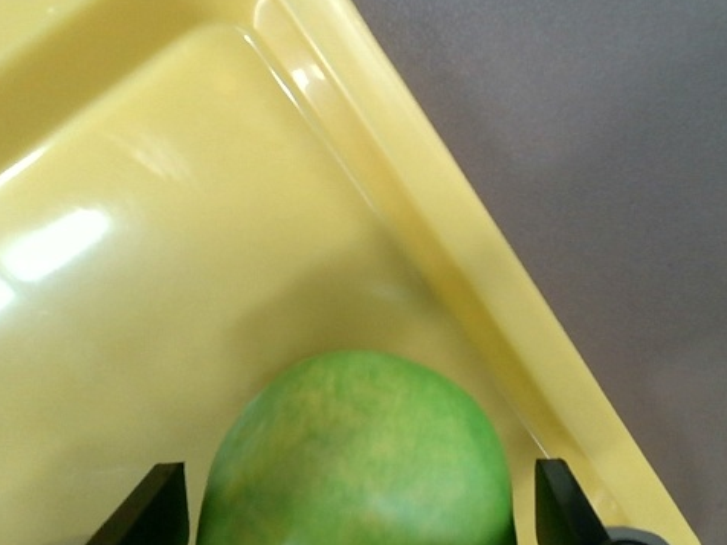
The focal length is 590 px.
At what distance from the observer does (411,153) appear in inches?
5.48

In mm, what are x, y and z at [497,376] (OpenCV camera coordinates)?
(41, 32, 179)

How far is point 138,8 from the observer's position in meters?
0.138

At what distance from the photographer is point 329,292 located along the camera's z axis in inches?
6.80

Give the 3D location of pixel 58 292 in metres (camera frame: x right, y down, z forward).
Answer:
(-0.085, 0.005, 0.171)

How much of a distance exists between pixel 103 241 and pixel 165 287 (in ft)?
0.068

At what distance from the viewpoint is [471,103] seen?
166 millimetres

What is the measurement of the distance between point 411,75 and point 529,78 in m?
0.034

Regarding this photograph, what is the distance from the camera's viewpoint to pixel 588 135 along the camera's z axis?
0.170m

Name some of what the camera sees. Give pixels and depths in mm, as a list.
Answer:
- apple [355, 492]: 122 mm

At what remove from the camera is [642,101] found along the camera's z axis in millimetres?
168

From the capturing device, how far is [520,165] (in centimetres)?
17.1

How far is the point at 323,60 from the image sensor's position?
0.134 metres

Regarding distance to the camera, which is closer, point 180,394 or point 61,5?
point 61,5

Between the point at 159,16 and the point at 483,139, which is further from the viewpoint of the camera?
the point at 483,139

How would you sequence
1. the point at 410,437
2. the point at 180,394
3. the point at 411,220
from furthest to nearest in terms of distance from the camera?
the point at 180,394 → the point at 411,220 → the point at 410,437

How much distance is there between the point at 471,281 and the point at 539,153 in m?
0.051
